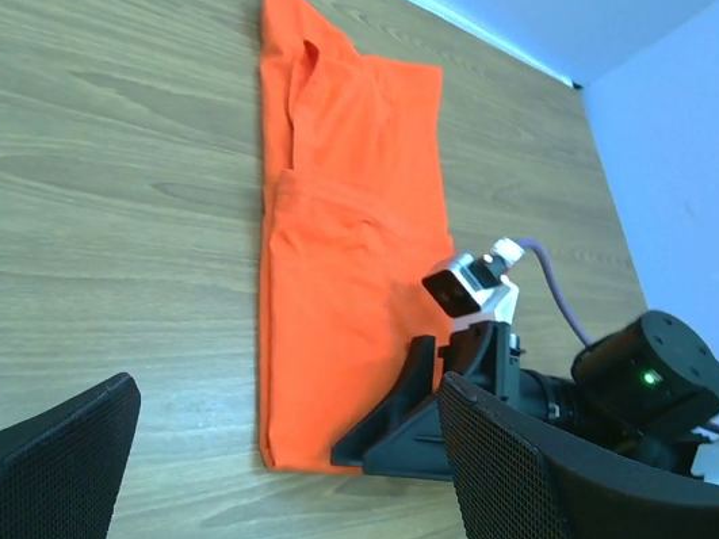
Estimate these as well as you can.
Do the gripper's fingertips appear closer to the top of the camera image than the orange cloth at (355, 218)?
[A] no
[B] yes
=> A
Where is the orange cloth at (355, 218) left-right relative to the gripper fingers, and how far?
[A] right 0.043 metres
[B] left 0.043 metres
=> A
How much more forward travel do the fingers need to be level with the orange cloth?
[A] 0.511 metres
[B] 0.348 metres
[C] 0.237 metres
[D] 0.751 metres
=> C
